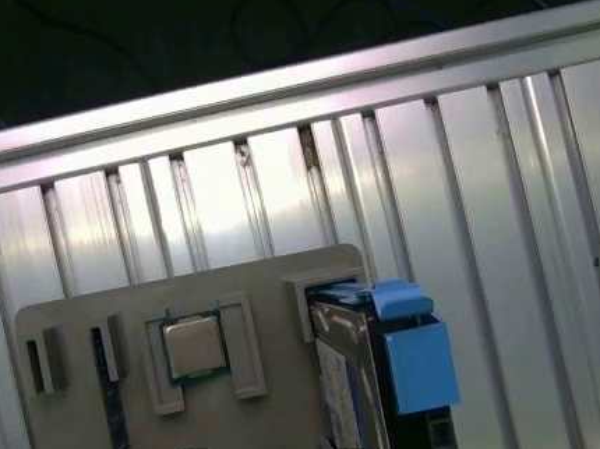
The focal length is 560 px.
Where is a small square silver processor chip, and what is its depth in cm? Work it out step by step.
Position in the image: (193, 342)
Endpoints: (188, 317), (199, 373)
Apparent size = sqrt((199 - 188)^2 + (373 - 317)^2) = 57 px
Physical size: about 3.3 cm
Depth = focal length * physical size / apparent size = 560 * 3.3 / 57 = 32.4 cm
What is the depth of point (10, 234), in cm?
33.4
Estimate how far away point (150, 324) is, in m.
0.317
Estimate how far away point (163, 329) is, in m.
0.314
